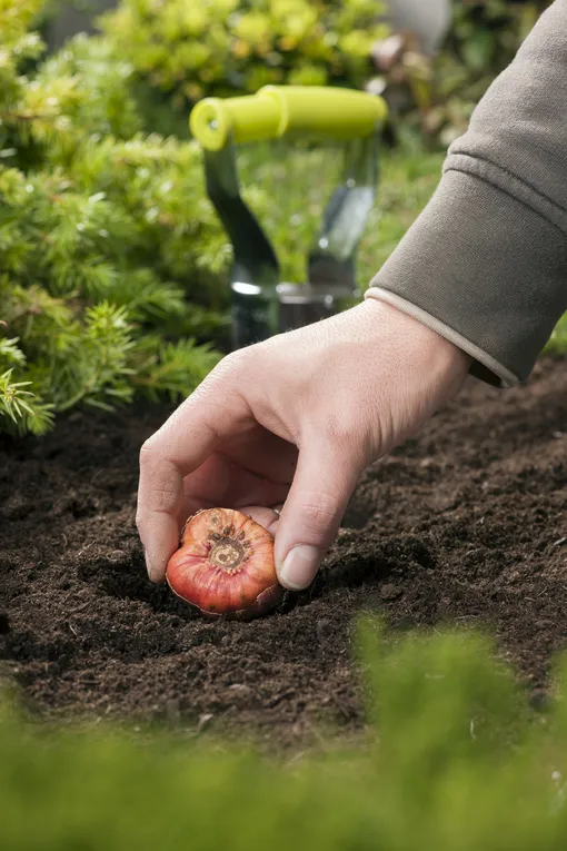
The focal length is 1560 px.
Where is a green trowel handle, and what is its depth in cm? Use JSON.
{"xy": [286, 115], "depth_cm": 96.4}
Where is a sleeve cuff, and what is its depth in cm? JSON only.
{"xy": [454, 337], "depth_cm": 67.1}
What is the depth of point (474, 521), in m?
0.767
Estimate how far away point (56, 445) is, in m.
0.850
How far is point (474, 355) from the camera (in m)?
0.676
